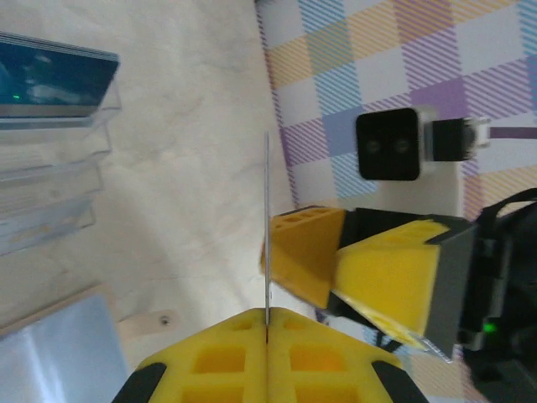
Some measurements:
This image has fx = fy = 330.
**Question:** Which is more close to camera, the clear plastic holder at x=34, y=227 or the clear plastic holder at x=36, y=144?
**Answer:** The clear plastic holder at x=34, y=227.

